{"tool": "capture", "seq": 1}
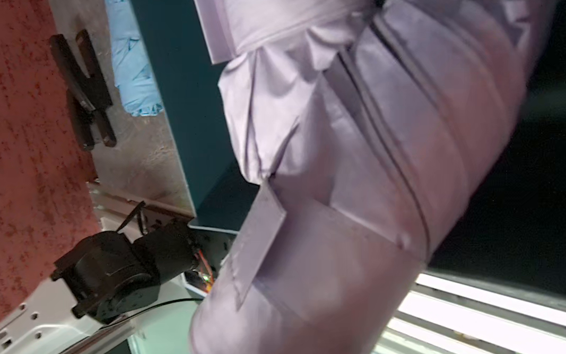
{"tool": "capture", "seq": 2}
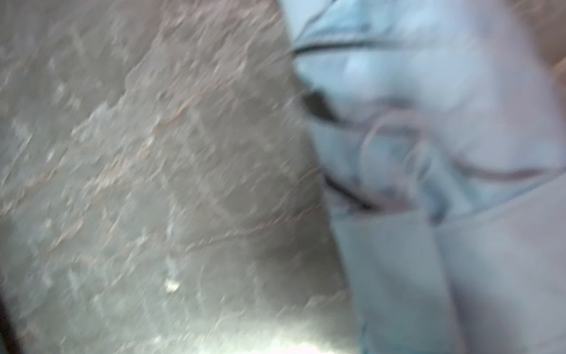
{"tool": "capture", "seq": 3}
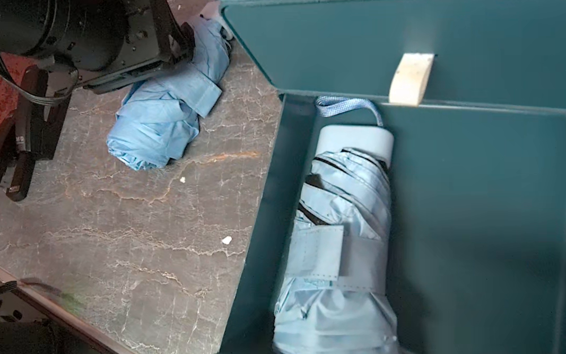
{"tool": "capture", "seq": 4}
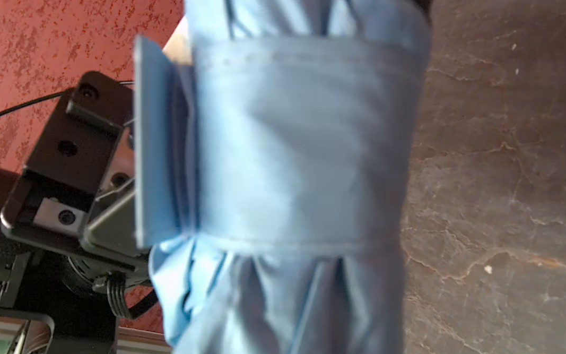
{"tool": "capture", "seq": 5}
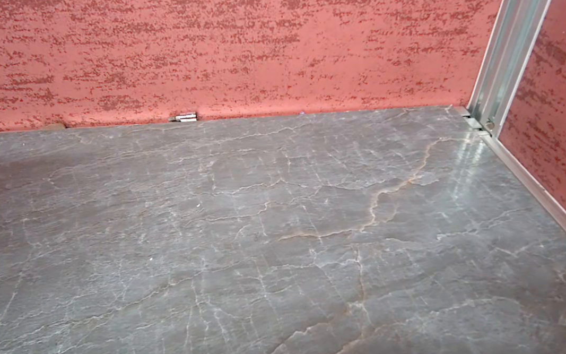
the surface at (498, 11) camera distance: 43 cm
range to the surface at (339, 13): 41 cm
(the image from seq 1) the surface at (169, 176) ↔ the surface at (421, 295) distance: 34 cm
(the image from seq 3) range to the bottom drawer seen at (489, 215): 24 cm
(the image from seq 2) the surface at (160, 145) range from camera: 14 cm
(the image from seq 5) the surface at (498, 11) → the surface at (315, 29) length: 21 cm
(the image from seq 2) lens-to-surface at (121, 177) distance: 15 cm
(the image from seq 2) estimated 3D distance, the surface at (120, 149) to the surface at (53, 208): 4 cm
